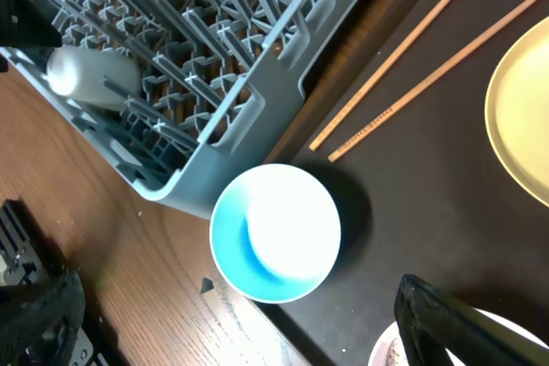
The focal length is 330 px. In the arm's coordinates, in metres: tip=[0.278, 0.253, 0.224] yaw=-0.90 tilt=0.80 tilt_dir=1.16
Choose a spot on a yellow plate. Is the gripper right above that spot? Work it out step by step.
Yellow plate: at (524, 111)
Where the gripper would land: (347, 279)
Offset right in the image ≈ 0.146 m
Offset up in the image ≈ 0.131 m
Image right, in the arm's axes = (cos(yaw), sin(yaw)) = (cos(-0.90), sin(-0.90)) = (0.622, -0.783)
Image up, in the arm's axes = (-sin(yaw), cos(yaw)) = (0.783, 0.622)
Move = offset right · image right + offset up · image up = 0.146 · (0.622, -0.783) + 0.131 · (0.783, 0.622) = (0.193, -0.033) m
Goal = tip + move = (0.278, 0.253) + (0.193, -0.033) = (0.471, 0.220) m
Distance to move = √(0.193² + (-0.033)²) = 0.196 m
Lined up (within 0.02 m)? 0.196 ≥ 0.02, so no
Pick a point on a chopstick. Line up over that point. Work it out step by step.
Chopstick: at (343, 148)
Where the gripper would land: (347, 279)
Offset right in the image ≈ 0.005 m
Offset up in the image ≈ 0.121 m
Image right, in the arm's axes = (cos(yaw), sin(yaw)) = (cos(-0.90), sin(-0.90)) = (0.622, -0.783)
Image up, in the arm's axes = (-sin(yaw), cos(yaw)) = (0.783, 0.622)
Move = offset right · image right + offset up · image up = 0.005 · (0.622, -0.783) + 0.121 · (0.783, 0.622) = (0.098, 0.071) m
Goal = tip + move = (0.278, 0.253) + (0.098, 0.071) = (0.376, 0.324) m
Distance to move = √(0.098² + 0.071²) = 0.121 m
Already lined up (within 0.02 m)? 0.121 ≥ 0.02, so no
